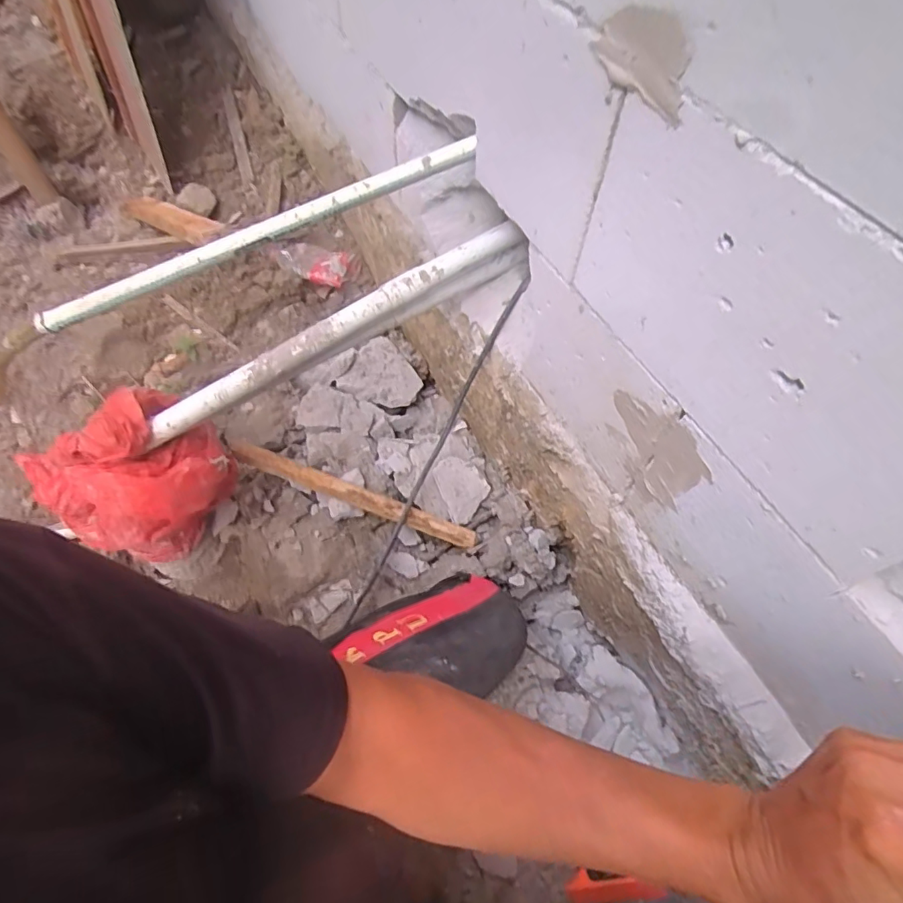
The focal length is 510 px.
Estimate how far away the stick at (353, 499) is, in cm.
79.8
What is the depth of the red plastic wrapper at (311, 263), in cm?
114.1
